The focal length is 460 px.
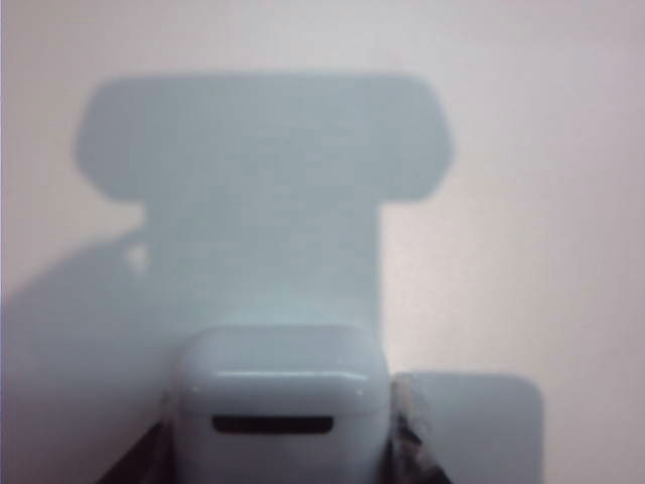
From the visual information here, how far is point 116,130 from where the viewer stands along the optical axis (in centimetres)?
10.4

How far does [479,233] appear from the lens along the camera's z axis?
10.2 centimetres

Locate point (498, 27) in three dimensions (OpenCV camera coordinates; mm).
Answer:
(37, -46, 99)

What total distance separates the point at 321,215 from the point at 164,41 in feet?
0.17

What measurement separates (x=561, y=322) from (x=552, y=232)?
0.02 m

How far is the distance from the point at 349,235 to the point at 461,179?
2.8 centimetres

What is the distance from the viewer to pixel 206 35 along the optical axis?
0.10 metres

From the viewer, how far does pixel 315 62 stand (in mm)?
101

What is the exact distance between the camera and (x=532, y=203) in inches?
3.97

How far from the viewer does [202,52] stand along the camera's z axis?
0.336 feet

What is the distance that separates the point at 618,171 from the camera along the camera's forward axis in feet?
0.33

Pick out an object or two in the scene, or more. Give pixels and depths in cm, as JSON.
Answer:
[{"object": "case", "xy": [282, 403], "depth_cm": 8.2}]

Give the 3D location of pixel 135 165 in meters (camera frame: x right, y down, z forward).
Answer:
(-0.044, -0.017, 0.105)

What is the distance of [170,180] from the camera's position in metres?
0.10

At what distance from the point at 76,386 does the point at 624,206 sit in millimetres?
130
